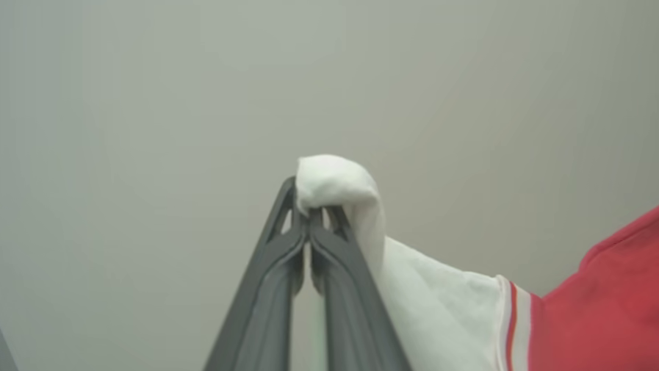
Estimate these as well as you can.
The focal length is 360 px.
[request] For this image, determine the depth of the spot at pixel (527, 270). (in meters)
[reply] 0.574
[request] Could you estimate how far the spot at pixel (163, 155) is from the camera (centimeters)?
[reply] 41.0
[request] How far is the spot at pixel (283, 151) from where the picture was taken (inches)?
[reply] 17.7
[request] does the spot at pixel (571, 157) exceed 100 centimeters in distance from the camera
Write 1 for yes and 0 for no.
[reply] 0
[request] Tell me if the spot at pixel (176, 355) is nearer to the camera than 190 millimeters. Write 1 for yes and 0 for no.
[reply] 0
